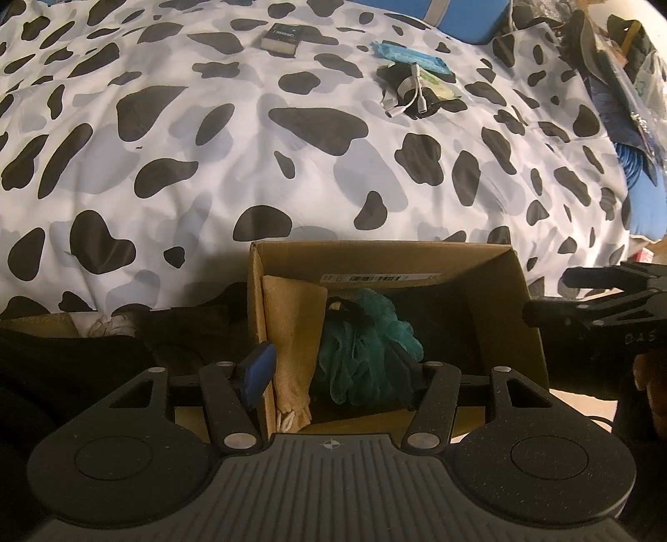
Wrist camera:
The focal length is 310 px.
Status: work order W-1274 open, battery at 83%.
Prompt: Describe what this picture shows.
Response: A black gripper is held over an open cardboard box containing a teal mesh loofah and a tan item, beside a bed with a white cover patterned in black and grey spots.

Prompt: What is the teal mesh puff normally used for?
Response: It is used for lathering soap and scrubbing the body while washing.

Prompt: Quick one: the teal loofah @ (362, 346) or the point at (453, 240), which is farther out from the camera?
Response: the point at (453, 240)

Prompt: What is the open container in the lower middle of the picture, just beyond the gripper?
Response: A cardboard box

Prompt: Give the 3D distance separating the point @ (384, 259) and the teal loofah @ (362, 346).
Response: 8.0 centimetres

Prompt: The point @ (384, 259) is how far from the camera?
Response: 26.6 centimetres

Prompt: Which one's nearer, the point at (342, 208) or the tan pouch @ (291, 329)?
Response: the tan pouch @ (291, 329)

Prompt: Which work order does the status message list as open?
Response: W-1274

